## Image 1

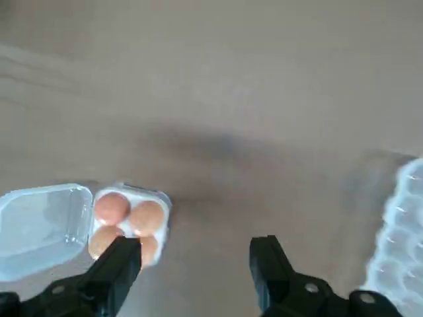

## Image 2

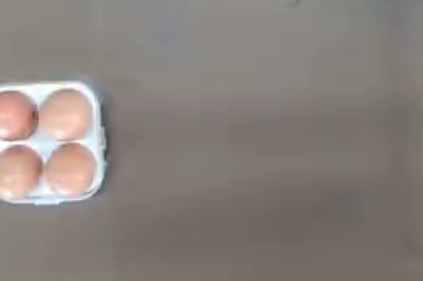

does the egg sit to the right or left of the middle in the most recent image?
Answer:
left
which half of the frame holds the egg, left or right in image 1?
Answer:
left
